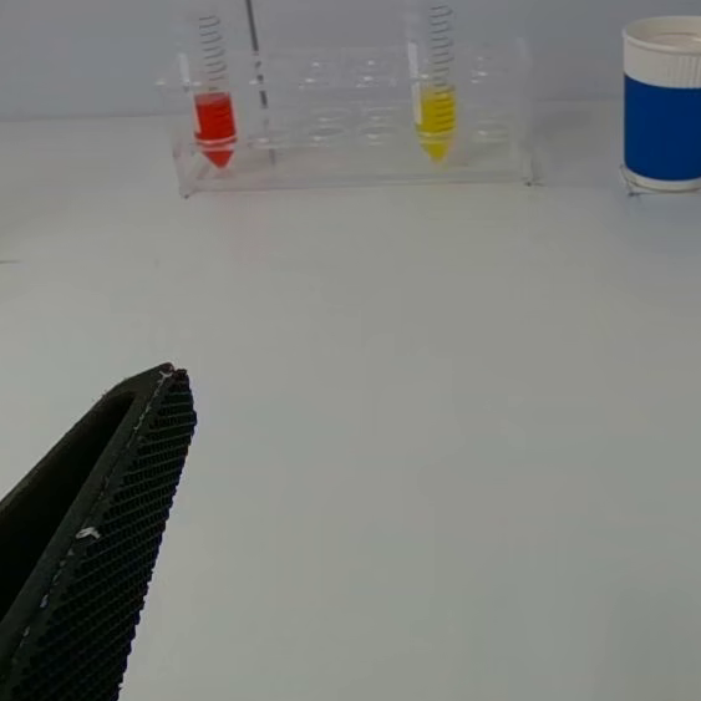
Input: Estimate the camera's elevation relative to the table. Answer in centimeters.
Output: 21.4
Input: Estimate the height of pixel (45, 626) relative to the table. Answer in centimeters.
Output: 15.2
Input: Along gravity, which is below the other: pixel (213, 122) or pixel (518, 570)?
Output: pixel (518, 570)
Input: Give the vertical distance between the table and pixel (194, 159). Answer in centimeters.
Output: 1.7
